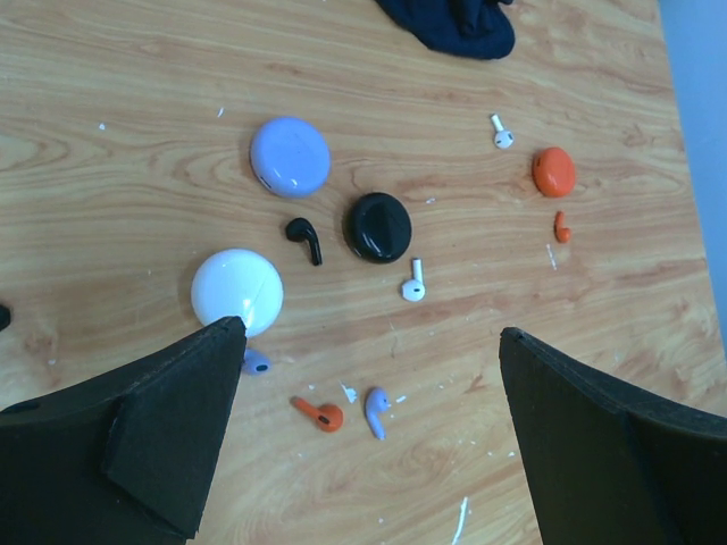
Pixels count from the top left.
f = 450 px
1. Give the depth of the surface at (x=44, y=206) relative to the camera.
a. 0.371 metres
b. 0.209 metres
b. 0.209 metres
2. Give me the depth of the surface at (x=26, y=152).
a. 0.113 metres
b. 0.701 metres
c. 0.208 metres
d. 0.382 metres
c. 0.208 metres
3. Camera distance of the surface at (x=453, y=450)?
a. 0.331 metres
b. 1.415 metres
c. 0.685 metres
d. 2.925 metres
a. 0.331 metres
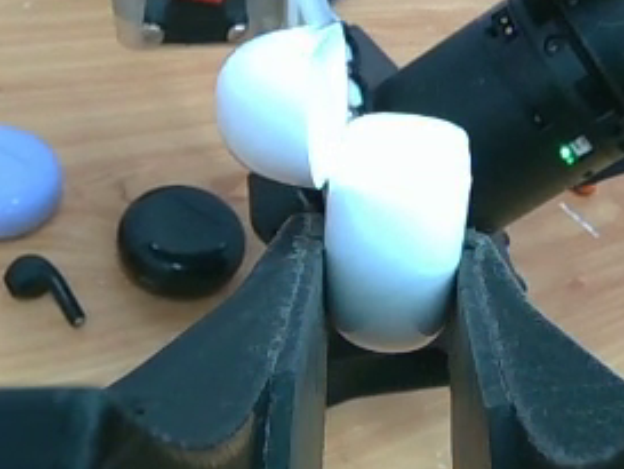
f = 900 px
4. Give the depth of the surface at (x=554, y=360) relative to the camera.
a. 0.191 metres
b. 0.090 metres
b. 0.090 metres
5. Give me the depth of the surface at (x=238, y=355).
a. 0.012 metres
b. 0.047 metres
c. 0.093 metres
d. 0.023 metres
c. 0.093 metres
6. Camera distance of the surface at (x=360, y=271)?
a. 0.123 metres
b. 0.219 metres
a. 0.123 metres
